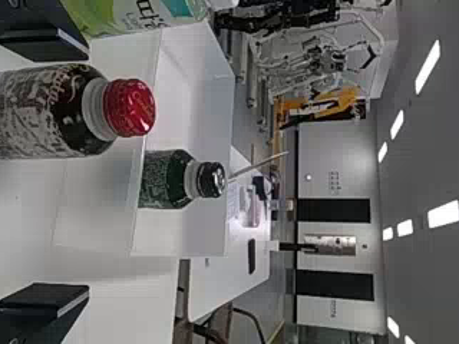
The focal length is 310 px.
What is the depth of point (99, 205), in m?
0.272
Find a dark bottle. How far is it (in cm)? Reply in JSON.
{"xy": [180, 179], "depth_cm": 29.1}
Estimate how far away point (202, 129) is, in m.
0.551
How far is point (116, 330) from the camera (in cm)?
37.2
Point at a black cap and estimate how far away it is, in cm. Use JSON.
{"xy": [211, 181], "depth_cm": 29.6}
